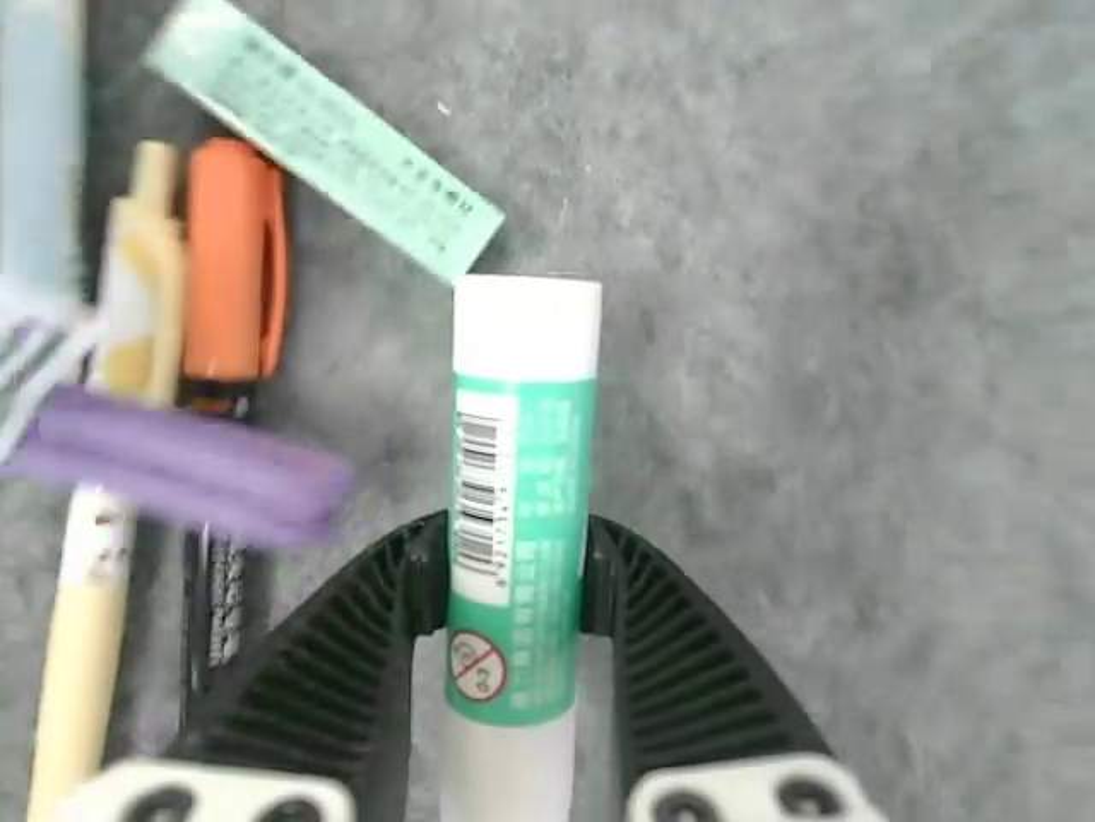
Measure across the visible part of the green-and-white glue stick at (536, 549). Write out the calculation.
True size ≈ 2.0 cm
Endpoints: (451, 548), (584, 551)
Size in the image = √((584 − 451)² + (551 − 548)²) = 133 px
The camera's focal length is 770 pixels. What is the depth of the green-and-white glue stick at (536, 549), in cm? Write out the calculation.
Depth = focal length × true size ÷ size in the image = 770 × 2.0 ÷ 133 = 11.6 cm
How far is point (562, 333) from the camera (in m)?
0.11
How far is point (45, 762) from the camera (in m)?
0.13
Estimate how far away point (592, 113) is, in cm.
15.3
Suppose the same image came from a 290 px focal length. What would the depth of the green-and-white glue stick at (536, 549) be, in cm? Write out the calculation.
Depth = focal length × true size ÷ size in the image = 290 × 2.0 ÷ 133 = 4.4 cm
